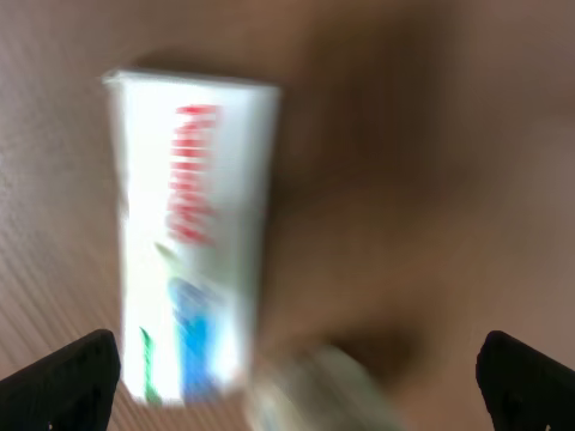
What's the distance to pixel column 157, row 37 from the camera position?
approx. 14.0 centimetres
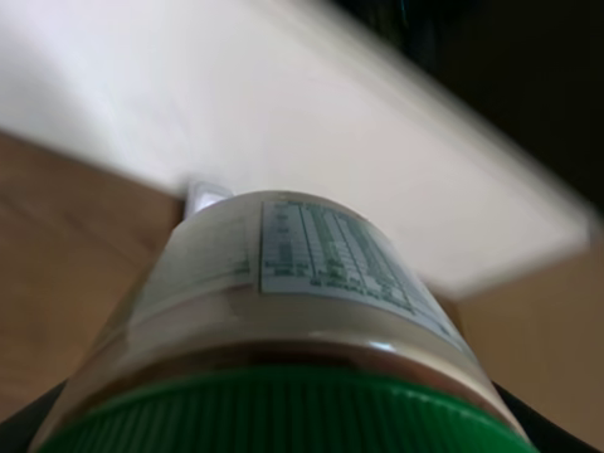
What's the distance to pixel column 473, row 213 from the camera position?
approx. 84.3 centimetres
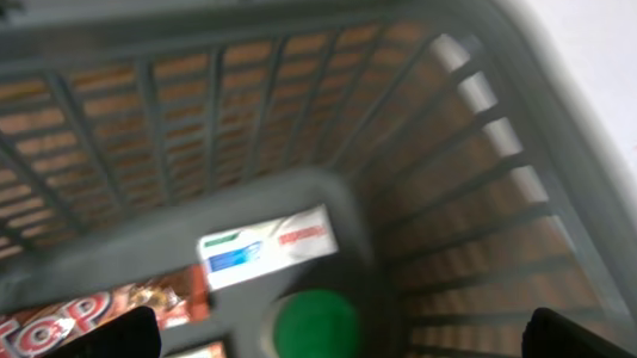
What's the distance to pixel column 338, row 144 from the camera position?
approx. 37.9 centimetres
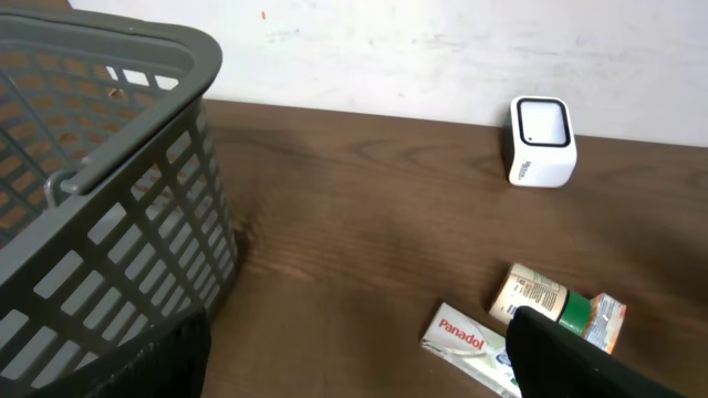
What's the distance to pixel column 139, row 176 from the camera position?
approx. 21.8 centimetres
